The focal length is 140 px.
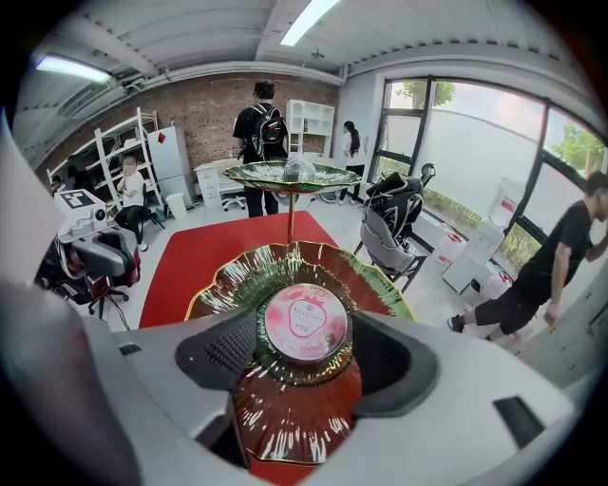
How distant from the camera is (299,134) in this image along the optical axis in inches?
106.92

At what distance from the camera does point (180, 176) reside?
1.958 metres

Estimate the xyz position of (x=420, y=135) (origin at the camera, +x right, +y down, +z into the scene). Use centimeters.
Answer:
(185.2, -169.6, 158.6)

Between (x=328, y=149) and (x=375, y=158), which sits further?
(x=328, y=149)

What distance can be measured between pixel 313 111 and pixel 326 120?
36.9cm

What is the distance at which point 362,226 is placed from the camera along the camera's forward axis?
2.483ft

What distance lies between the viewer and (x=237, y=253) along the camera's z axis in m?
0.432

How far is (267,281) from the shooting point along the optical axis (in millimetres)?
127

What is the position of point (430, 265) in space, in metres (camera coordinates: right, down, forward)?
(1.711, 0.314, 1.553)

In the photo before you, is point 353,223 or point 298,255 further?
point 353,223

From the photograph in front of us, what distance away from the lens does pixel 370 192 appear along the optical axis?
656mm

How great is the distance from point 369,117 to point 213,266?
10.947ft

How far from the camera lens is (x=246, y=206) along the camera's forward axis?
8.178ft

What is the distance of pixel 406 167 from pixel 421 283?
2.040m

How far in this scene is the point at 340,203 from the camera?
2784 millimetres

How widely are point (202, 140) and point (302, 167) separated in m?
3.490

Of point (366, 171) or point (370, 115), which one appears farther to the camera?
point (366, 171)

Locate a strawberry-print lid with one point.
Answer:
(304, 324)
